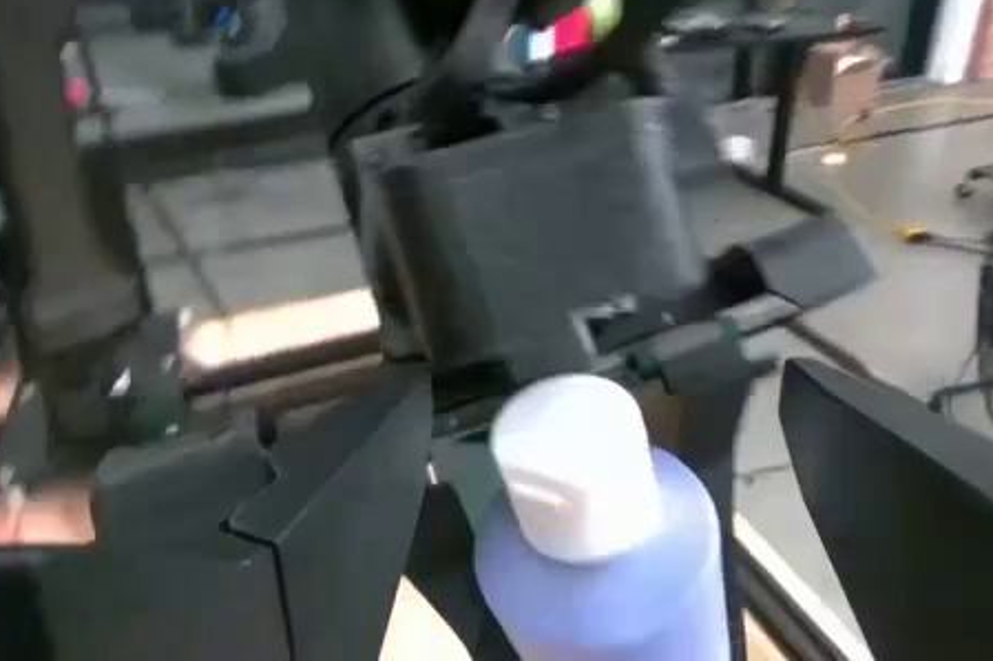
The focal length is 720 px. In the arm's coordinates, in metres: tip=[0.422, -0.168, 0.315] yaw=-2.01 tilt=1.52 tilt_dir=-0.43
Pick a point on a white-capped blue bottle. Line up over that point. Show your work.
White-capped blue bottle: pixel (554, 575)
Spot straight below the gripper: (617, 589)
Error right in the image ≈ -0.011 m
Error up in the image ≈ 0.005 m
Image right, in the arm's axes = (cos(yaw), sin(yaw)) = (cos(-2.01), sin(-2.01)) = (-0.425, -0.905)
Image up, in the arm's axes = (-sin(yaw), cos(yaw)) = (0.905, -0.425)
Move = error right × image right + error up × image up = -0.011 × (-0.425, -0.905) + 0.005 × (0.905, -0.425) = (0.009, 0.008) m
Target = tip + move = (0.422, -0.168) + (0.009, 0.008) = (0.431, -0.160) m
Distance to move = √(0.009² + 0.008²) = 0.012 m
Lined up before the move (within 0.02 m)? 0.012 < 0.02, so yes
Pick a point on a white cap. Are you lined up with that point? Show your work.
White cap: pixel (565, 491)
Spot straight below the gripper: (617, 589)
Error right in the image ≈ -0.008 m
Error up in the image ≈ 0.004 m
Image right, in the arm's axes = (cos(yaw), sin(yaw)) = (cos(-2.01), sin(-2.01)) = (-0.425, -0.905)
Image up, in the arm's axes = (-sin(yaw), cos(yaw)) = (0.905, -0.425)
Move = error right × image right + error up × image up = -0.008 × (-0.425, -0.905) + 0.004 × (0.905, -0.425) = (0.007, 0.006) m
Target = tip + move = (0.422, -0.168) + (0.007, 0.006) = (0.429, -0.162) m
Distance to move = √(0.007² + 0.006²) = 0.009 m
Lined up (within 0.02 m)? 0.009 < 0.02, so yes
